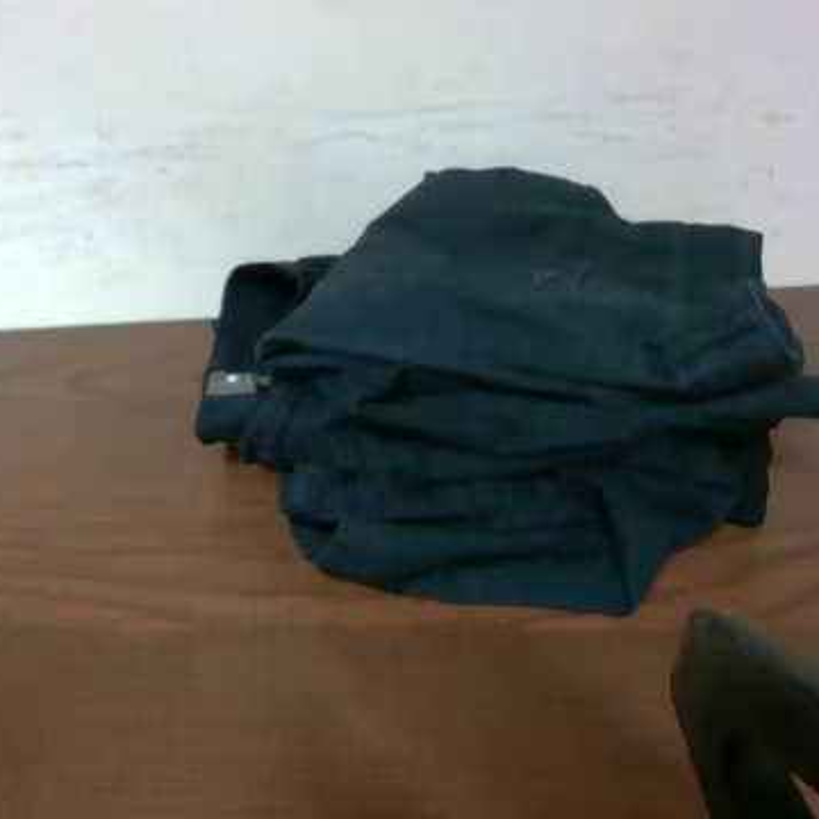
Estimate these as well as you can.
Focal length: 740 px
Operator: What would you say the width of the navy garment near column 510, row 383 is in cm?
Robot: Probably around 31.2 cm.
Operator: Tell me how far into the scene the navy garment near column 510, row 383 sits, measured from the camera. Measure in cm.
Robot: Maybe 34.0 cm.
